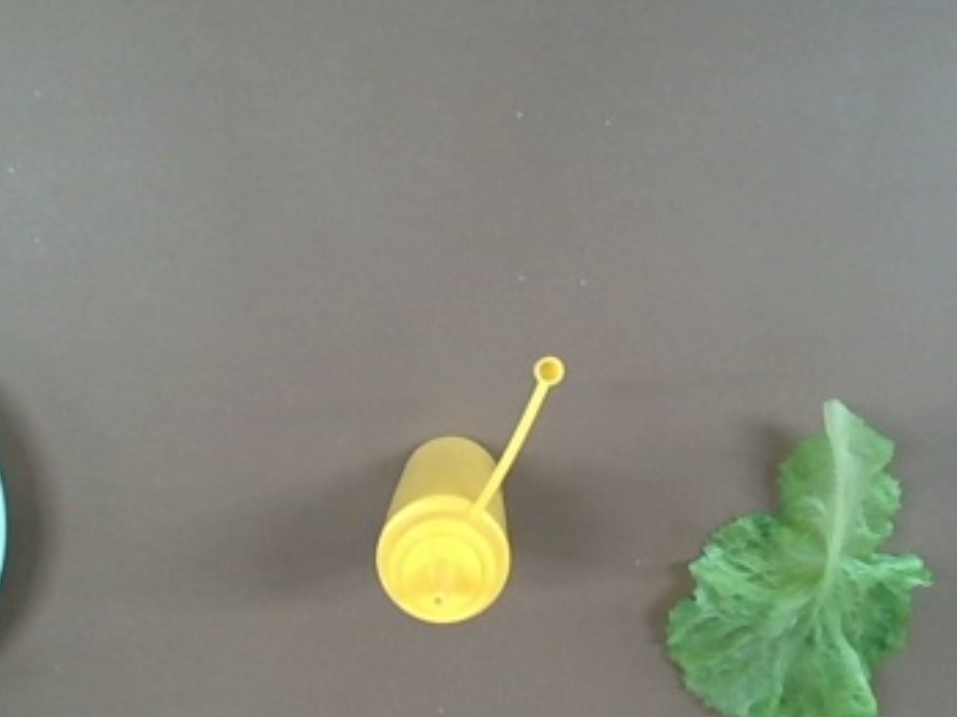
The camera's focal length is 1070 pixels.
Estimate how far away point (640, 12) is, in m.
0.479
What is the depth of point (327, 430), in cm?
51.7
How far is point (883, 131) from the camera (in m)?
0.485
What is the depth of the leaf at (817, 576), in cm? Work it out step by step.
True size ≈ 10.4 cm
Edge pixels: (715, 532), (908, 615)
Size in pixels = sqrt((908 - 715)^2 + (615 - 532)^2) = 210 px
Distance = focal length * true size / size in pixels = 1070 * 10.4 / 210 = 53.0 cm
